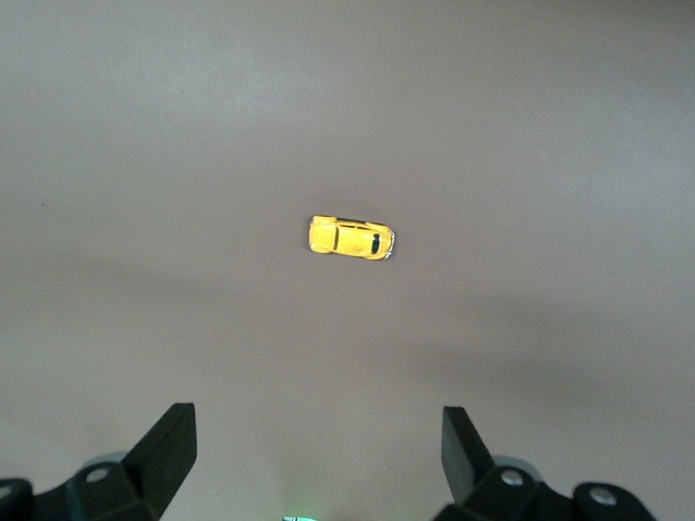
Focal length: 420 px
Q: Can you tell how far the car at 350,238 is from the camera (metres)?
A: 0.521
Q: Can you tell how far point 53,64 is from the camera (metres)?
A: 0.538
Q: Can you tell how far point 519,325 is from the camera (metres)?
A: 0.565
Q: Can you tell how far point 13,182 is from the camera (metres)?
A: 0.574
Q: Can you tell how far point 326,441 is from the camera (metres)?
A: 0.623
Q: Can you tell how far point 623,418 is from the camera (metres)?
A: 0.581
